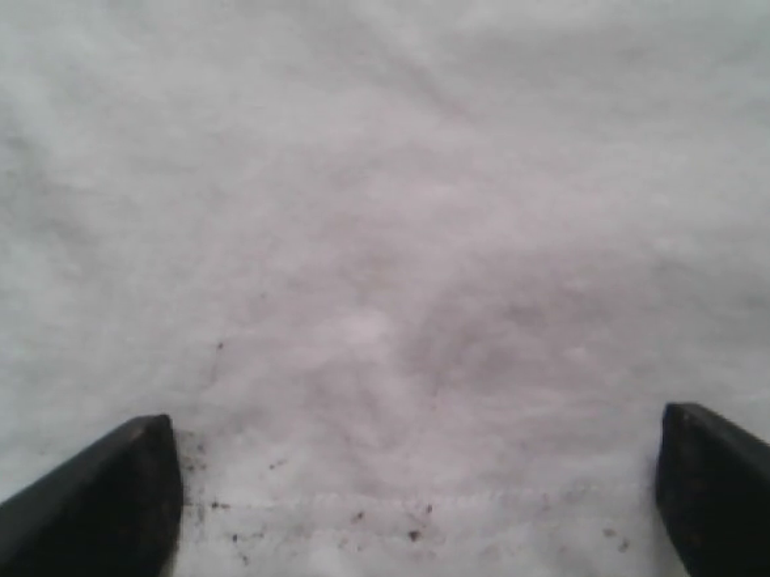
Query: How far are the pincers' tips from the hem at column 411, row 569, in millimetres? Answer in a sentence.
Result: The hem at column 411, row 569 is located 21 millimetres from the end effector's fingertips.
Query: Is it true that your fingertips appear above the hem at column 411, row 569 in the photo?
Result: Yes.
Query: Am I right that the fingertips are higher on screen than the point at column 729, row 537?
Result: Yes.
